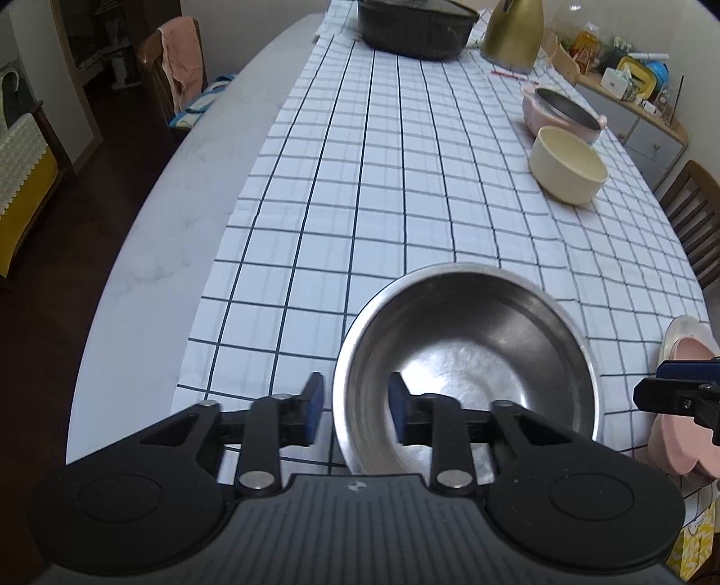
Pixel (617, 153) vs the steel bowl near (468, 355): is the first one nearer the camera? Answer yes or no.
No
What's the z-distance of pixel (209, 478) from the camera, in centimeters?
I'd say 5.6 cm.
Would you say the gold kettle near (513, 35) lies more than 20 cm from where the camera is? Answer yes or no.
Yes
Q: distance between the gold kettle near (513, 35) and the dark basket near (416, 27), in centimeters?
My estimate is 26.5 cm.
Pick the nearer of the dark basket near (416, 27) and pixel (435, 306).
The closer one is pixel (435, 306).
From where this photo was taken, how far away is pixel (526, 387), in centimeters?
Approximately 21.4 cm.
